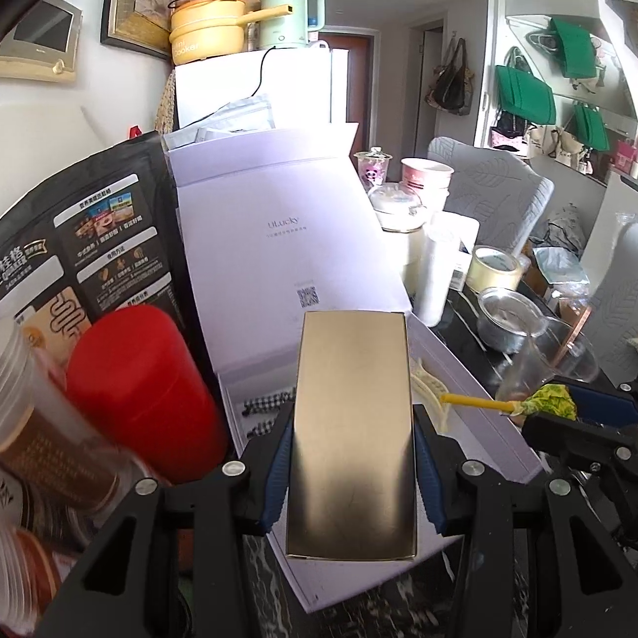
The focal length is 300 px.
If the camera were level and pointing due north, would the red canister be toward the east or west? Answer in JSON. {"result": "west"}
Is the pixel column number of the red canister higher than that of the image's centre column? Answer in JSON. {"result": "no"}
